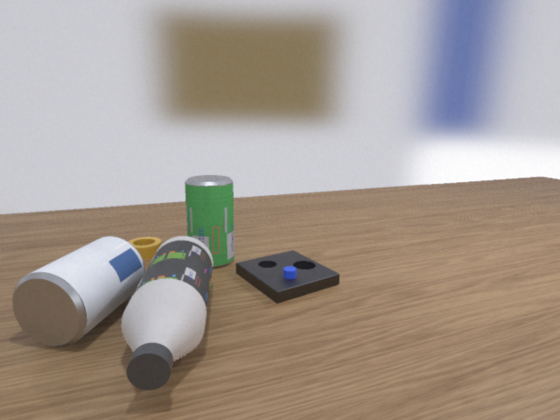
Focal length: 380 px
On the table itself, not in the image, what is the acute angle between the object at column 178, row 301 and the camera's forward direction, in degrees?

7 degrees.

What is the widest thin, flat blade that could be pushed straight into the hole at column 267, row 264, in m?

0.025 meters.

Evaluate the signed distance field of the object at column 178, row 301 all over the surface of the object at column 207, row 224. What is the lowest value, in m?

0.060 meters.

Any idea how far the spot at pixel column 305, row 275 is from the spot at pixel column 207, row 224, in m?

0.147 meters.

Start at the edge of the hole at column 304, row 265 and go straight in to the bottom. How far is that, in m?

0.010 meters.

